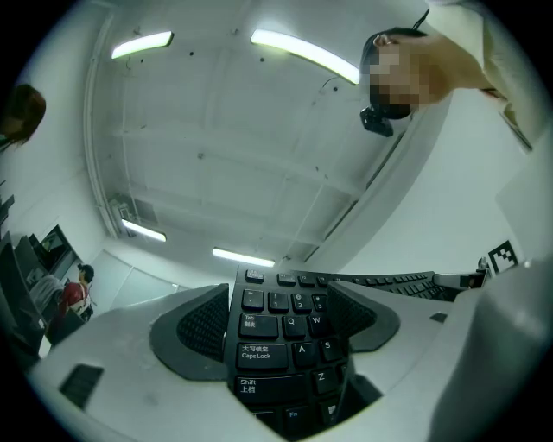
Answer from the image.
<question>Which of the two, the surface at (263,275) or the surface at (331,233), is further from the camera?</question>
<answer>The surface at (331,233).</answer>
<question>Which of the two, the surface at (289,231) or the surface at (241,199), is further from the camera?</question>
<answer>The surface at (289,231).</answer>
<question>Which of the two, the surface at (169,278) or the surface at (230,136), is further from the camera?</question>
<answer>The surface at (169,278).</answer>
